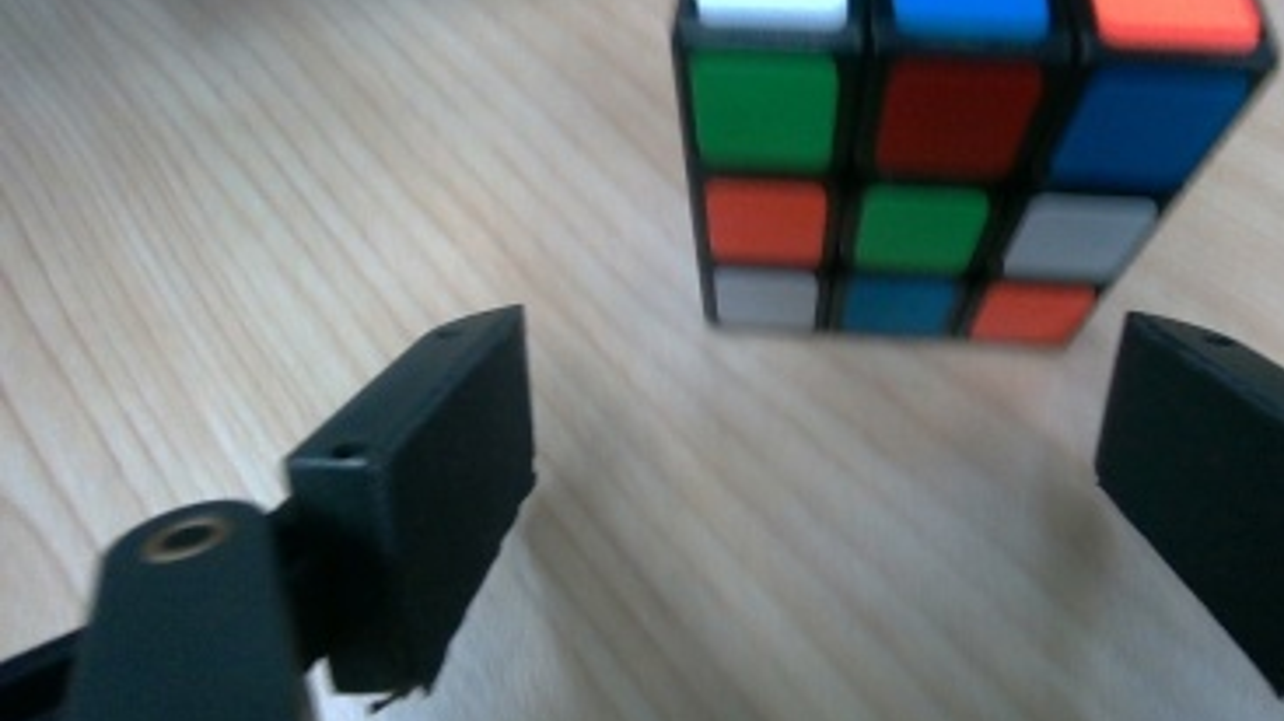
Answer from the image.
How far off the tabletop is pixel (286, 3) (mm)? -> 0 mm
